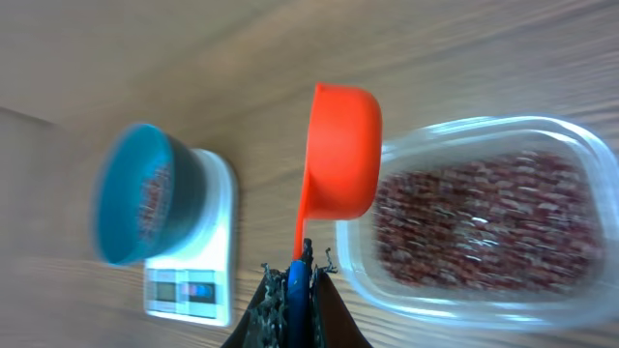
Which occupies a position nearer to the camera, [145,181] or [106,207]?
[106,207]

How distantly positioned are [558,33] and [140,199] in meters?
0.496

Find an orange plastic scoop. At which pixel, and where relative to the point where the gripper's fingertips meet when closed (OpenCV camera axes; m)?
(340, 150), offset (0.013, -0.043, 0.025)

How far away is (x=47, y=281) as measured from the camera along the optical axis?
68.7 cm

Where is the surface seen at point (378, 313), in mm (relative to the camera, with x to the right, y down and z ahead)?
(62, 123, 272)

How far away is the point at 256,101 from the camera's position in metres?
0.431

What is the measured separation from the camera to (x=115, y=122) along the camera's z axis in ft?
2.243

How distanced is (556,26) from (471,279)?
211 millimetres

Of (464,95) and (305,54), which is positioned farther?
(305,54)

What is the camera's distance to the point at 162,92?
1.938 feet

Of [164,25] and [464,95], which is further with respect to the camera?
[164,25]

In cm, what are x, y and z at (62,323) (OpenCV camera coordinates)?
(-47.4, 29.3, 60.3)

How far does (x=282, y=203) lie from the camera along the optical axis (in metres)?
0.363

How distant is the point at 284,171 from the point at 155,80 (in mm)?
414

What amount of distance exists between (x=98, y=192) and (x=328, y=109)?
404mm

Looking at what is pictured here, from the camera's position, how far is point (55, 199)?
77.8 cm

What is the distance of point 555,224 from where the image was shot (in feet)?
0.621

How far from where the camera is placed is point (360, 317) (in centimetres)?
28.1
